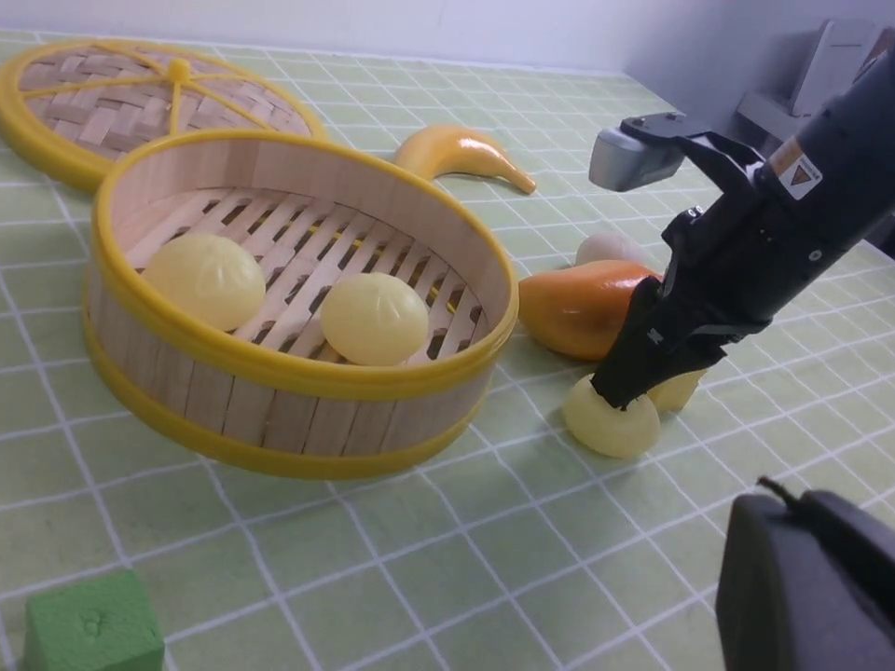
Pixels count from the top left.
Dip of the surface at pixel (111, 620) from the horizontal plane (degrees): 2
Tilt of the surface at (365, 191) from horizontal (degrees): 87
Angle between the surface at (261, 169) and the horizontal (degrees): 89
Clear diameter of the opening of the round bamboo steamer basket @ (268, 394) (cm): 21.3
